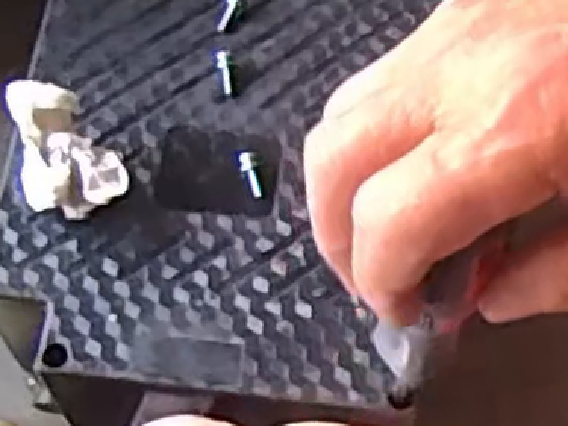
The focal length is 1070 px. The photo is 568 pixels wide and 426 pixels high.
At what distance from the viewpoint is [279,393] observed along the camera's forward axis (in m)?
0.399

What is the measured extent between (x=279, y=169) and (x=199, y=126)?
0.130 feet

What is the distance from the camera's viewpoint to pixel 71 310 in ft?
1.358

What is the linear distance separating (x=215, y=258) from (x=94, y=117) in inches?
3.28

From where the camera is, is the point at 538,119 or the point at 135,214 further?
the point at 135,214

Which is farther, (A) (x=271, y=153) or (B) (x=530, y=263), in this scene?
(A) (x=271, y=153)

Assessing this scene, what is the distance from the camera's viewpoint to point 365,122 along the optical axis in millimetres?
276

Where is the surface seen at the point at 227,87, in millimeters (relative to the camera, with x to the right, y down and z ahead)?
(-24, -53, 454)

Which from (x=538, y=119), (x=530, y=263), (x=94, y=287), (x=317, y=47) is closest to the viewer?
(x=538, y=119)

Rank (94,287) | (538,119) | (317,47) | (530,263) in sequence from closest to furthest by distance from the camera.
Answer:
(538,119) < (530,263) < (94,287) < (317,47)

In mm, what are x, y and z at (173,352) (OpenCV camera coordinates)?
(-42, 53, 407)

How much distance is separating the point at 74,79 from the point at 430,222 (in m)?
0.244

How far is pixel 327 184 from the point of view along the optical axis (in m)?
0.283

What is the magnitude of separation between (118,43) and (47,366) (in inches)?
5.76

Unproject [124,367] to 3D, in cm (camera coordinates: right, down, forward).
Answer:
(-6.0, 5.9, 40.5)

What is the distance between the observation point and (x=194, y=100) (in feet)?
1.490

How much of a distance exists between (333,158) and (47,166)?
174 mm

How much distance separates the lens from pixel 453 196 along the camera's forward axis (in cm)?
25.3

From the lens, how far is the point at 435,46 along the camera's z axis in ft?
0.915

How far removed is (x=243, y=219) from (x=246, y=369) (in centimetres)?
6.3

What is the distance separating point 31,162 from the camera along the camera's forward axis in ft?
1.383

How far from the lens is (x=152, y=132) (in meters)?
0.449

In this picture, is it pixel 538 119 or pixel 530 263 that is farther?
pixel 530 263
